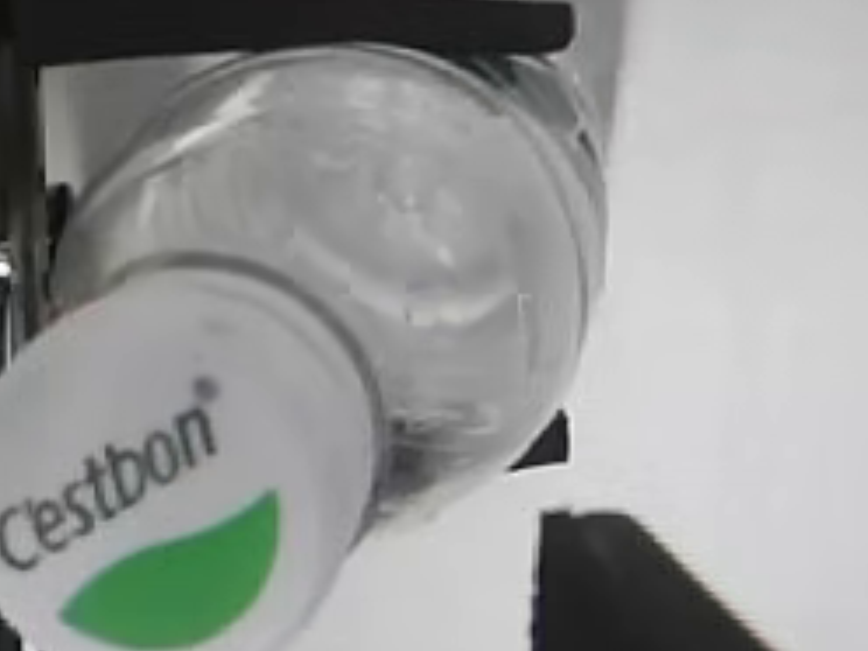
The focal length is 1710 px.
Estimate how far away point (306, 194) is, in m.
0.188
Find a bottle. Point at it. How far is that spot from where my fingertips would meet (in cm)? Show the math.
Where the fingertips would meet: pixel (229, 646), depth ~ 12.1 cm
Bottle: pixel (187, 505), depth ~ 13.6 cm
Ahead = object depth - fingertip depth = 13.6 - 12.1 = 1.5 cm
Right of the fingertips ~ -0.3 cm
Down from the fingertips ~ -0.8 cm
Total distance = sqrt(ahead**2 + right**2 + down**2) = sqrt(1.5**2 + (-0.3)**2 + (-0.8)**2) = 1.7 cm
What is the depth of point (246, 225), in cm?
18.5
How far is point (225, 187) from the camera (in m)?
0.188
